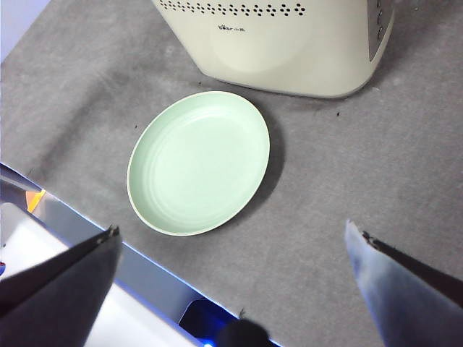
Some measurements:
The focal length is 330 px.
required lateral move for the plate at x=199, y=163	left
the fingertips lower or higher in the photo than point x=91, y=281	higher
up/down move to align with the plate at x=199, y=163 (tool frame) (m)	0.072 down
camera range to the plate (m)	0.430
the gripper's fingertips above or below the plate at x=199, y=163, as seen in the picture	below
